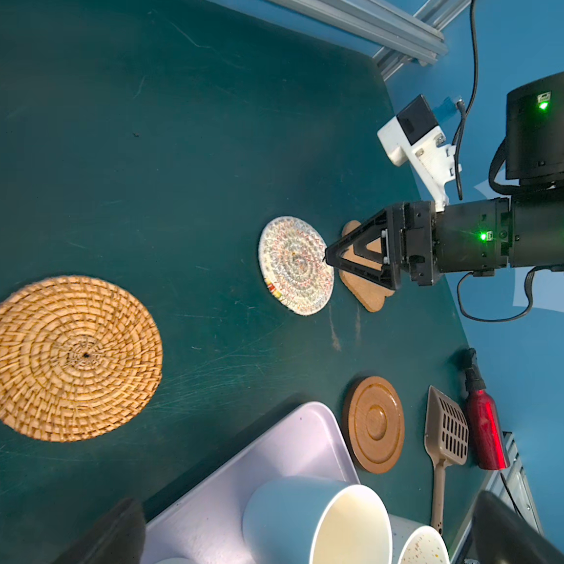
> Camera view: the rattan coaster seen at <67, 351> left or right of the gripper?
left
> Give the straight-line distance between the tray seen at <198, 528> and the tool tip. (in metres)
0.210 m
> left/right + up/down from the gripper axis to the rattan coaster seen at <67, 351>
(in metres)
left by 0.160 m / down by 0.031 m
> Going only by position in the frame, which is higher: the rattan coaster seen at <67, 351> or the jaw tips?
the rattan coaster seen at <67, 351>
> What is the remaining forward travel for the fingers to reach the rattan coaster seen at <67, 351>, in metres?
0.130 m
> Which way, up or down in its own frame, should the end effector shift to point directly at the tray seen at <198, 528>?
down
